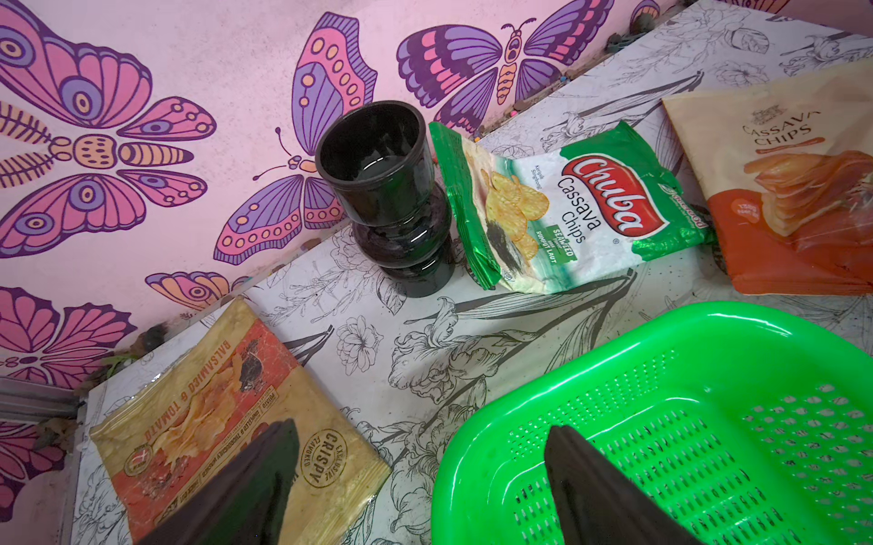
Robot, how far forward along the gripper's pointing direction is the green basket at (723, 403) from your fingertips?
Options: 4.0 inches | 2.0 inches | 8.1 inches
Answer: 4.0 inches
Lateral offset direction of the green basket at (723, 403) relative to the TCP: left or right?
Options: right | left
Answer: right
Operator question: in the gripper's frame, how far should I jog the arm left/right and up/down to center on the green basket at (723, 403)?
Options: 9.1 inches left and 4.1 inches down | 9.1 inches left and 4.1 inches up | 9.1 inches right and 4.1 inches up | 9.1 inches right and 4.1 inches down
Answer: 9.1 inches right and 4.1 inches down
